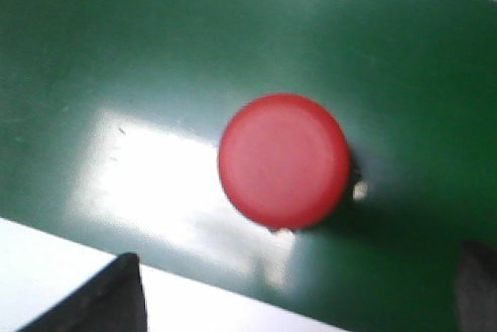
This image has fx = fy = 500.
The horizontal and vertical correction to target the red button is 6 mm left and 25 mm up.
